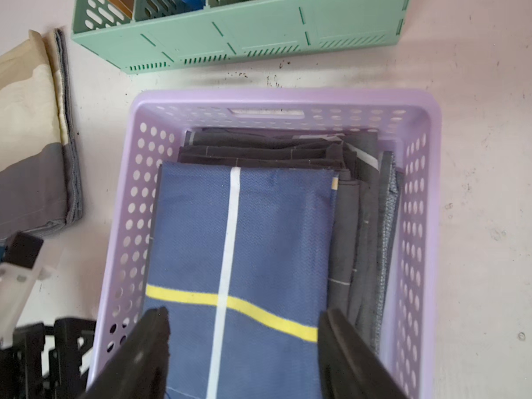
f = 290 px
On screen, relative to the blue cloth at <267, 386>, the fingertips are higher.
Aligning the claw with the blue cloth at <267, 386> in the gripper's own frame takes 1 cm right and 14 cm down.
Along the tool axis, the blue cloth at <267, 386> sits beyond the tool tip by 6 cm.
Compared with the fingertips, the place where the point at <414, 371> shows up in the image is lower.
